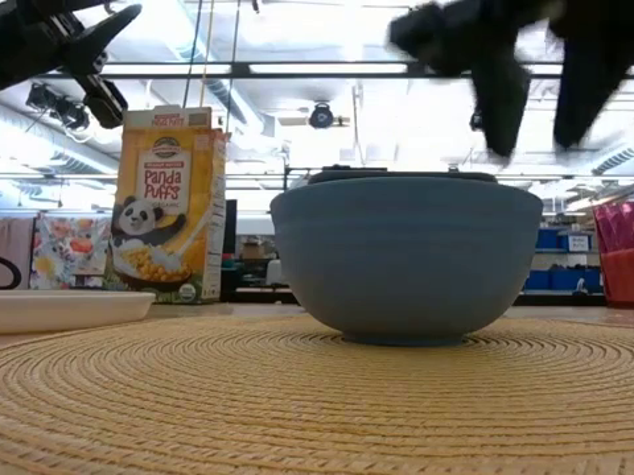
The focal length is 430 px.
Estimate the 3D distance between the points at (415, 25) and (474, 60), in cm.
4.6
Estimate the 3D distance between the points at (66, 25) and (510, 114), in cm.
46.2
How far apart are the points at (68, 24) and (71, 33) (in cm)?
0.9
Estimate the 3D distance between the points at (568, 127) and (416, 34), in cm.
13.4
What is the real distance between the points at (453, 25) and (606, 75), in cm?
8.0
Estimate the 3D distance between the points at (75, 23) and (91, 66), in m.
0.106
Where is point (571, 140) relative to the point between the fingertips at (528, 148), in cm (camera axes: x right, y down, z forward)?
1.3, 0.0, -1.5
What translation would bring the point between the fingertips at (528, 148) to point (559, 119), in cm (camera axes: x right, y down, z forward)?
0.7, -0.9, -1.6
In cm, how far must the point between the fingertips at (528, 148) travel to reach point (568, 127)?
2.2
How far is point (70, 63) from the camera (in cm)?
39.2
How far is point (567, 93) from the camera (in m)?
0.182
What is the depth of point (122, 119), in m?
0.429
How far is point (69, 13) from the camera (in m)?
0.443
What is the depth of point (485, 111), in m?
0.215
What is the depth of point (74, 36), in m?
0.446
